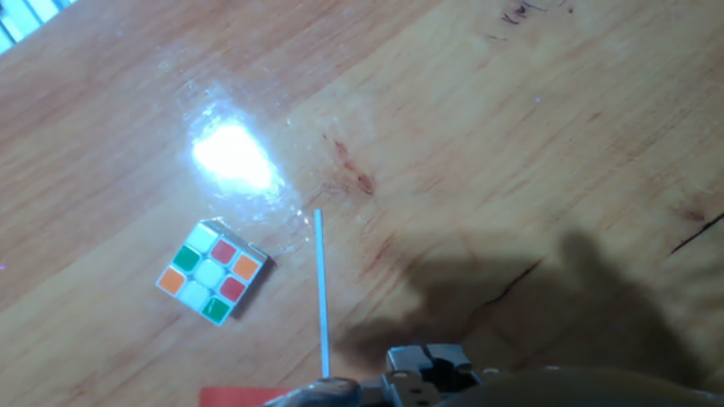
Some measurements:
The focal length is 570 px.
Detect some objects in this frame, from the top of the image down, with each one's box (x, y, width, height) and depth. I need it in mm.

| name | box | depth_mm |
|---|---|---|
| rubik's cube | [157, 220, 111, 106] | 404 |
| red square | [210, 240, 27, 26] | 404 |
| red square | [220, 276, 26, 27] | 404 |

